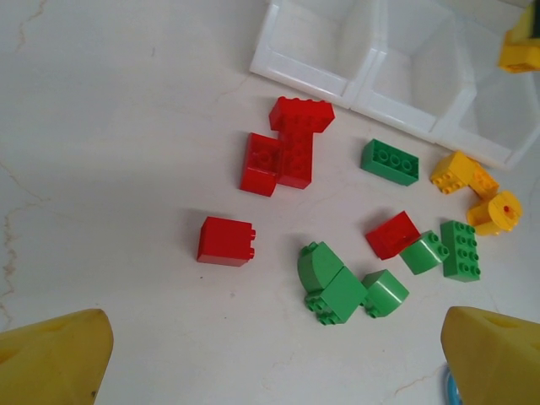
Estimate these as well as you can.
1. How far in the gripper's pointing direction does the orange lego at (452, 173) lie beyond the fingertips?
~297 millimeters
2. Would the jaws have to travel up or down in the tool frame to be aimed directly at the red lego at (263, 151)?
Down
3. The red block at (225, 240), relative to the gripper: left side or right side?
Left
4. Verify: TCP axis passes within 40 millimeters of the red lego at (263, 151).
Yes
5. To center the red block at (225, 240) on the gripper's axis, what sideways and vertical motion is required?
38 millimeters left and 70 millimeters down
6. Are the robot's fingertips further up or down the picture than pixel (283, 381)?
Up
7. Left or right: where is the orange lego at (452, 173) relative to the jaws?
Right
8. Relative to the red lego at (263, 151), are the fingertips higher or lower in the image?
Lower
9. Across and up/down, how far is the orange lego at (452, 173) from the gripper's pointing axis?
211 millimeters right and 66 millimeters down
